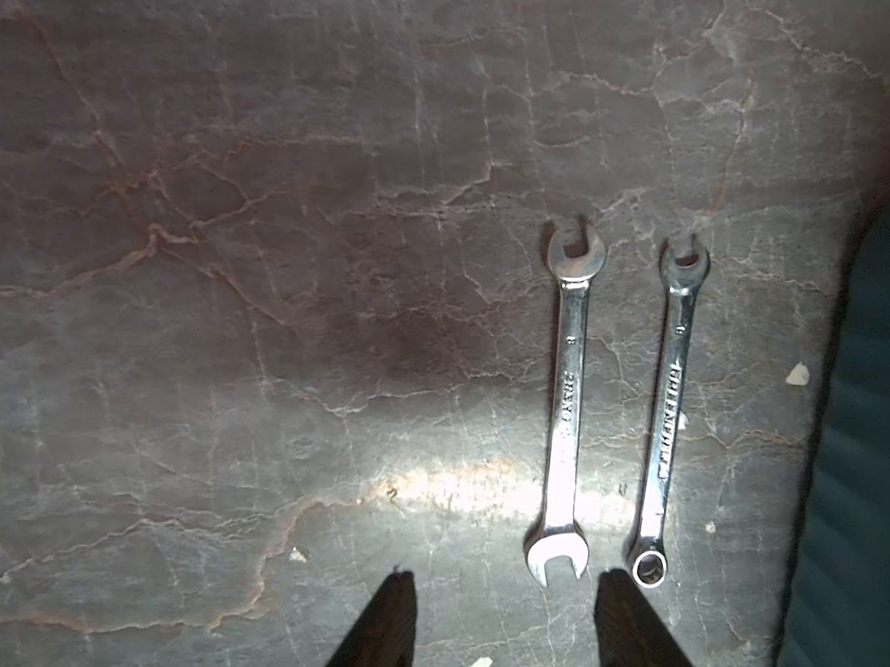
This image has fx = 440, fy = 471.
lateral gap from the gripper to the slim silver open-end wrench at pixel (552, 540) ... Right 0.7 in.
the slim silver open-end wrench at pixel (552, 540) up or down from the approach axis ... Down.
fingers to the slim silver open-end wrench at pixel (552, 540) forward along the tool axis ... 2.0 in.
